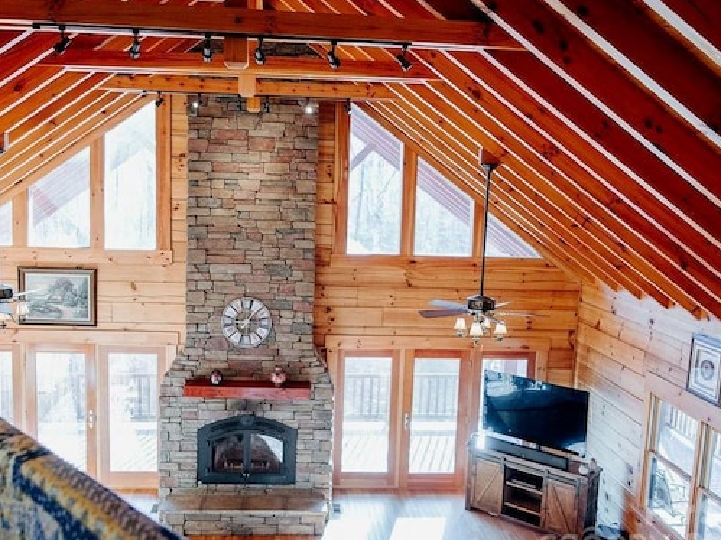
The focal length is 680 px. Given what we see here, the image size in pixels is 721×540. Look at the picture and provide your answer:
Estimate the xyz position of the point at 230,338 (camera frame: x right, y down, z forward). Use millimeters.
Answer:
(-1500, 791, 7743)

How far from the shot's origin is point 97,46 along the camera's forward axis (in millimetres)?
5221

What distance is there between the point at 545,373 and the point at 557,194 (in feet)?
11.7

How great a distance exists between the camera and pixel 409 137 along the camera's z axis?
26.4 feet

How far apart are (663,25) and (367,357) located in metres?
6.18

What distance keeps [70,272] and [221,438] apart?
105 inches

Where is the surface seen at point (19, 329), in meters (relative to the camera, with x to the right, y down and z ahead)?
(-4.11, 0.72, 8.00)

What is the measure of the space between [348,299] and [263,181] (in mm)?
1803

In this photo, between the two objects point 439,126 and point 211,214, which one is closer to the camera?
point 439,126

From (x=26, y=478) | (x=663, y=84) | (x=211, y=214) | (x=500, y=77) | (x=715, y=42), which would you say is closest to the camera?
(x=26, y=478)

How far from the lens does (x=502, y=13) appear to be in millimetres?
3259

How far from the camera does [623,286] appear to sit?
285 inches

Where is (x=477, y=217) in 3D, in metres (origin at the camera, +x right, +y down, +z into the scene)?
(1.43, -0.65, 8.39)

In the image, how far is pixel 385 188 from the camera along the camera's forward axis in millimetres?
8332

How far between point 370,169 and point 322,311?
71.7 inches

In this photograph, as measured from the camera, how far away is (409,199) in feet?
27.3

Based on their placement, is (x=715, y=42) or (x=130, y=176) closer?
(x=715, y=42)

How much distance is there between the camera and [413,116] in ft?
22.4

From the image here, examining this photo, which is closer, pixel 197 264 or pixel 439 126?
pixel 439 126

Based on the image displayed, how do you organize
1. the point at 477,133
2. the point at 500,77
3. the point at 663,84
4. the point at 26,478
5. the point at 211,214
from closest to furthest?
1. the point at 26,478
2. the point at 663,84
3. the point at 500,77
4. the point at 477,133
5. the point at 211,214

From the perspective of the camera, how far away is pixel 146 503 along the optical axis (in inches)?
315

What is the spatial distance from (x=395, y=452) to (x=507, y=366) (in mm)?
1821

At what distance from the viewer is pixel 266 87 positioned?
6559 mm
